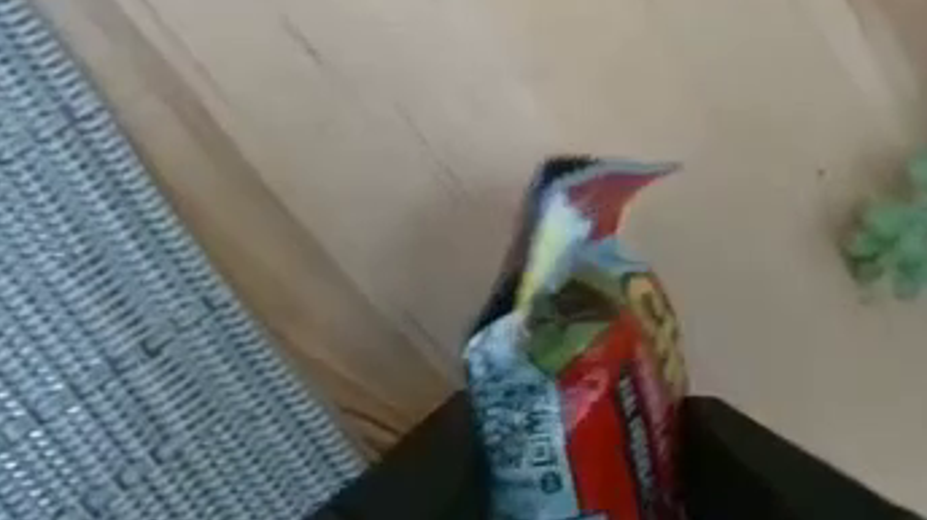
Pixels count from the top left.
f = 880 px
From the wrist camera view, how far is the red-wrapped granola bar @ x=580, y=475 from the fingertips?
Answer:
approx. 2.3 centimetres
